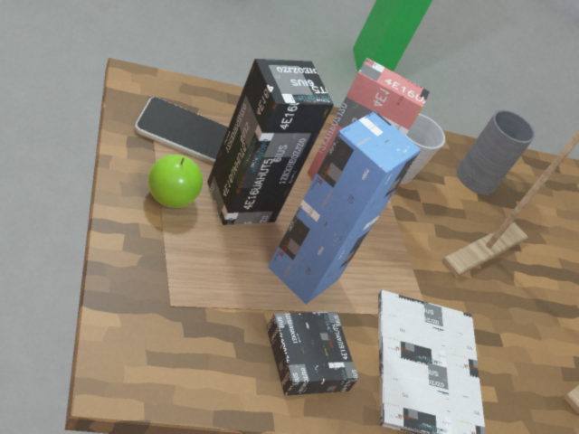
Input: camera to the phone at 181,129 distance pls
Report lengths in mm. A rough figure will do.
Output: 1065 millimetres
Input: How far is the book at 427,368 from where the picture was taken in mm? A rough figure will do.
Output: 942 millimetres
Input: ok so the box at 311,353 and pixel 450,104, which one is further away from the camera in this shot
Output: Pixel 450,104
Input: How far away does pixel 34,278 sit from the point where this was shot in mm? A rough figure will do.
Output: 1886 millimetres
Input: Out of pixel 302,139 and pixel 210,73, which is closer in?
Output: Pixel 302,139
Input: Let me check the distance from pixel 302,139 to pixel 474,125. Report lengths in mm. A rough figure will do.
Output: 2103 millimetres
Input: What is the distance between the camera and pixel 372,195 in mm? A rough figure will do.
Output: 818 millimetres
